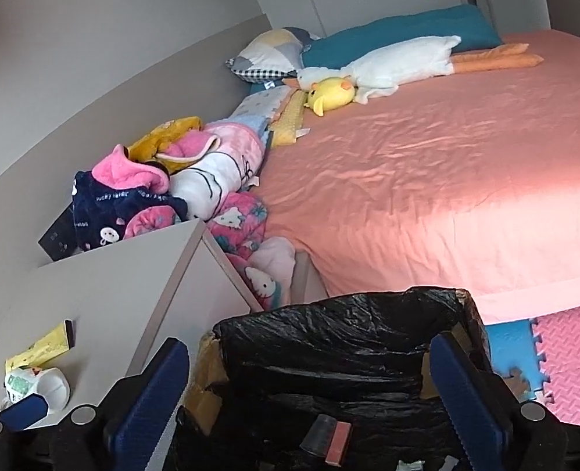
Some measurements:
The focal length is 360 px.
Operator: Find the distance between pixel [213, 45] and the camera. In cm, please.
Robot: Approximately 162.4 cm
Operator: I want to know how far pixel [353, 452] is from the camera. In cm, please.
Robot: Approximately 42.5 cm
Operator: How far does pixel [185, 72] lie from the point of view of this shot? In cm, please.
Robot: Approximately 135.5 cm
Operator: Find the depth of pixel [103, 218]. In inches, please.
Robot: Approximately 27.3 in
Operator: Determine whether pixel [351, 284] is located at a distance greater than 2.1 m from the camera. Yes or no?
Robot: No
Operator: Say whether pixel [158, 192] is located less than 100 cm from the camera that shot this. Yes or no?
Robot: Yes
